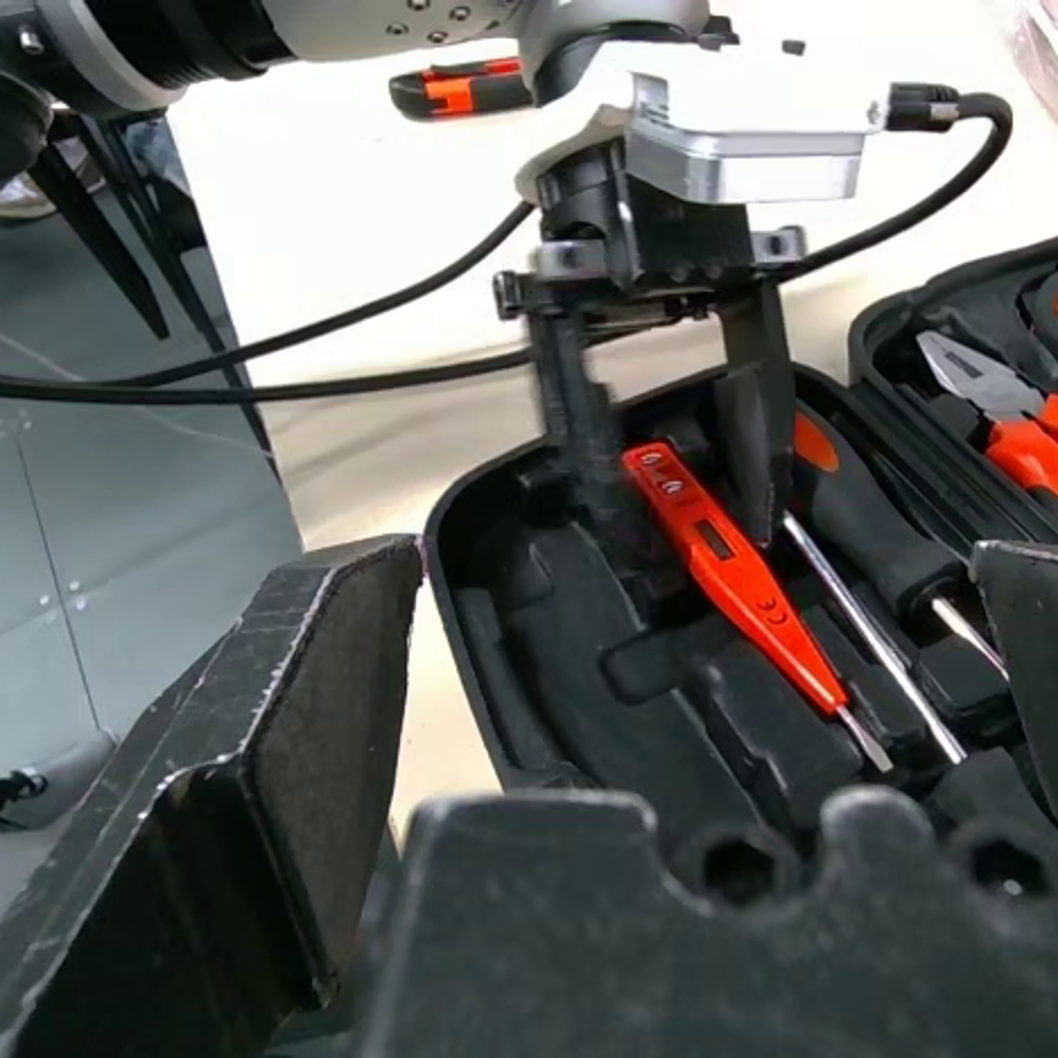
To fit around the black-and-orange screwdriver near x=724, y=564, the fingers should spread 1.5 cm.
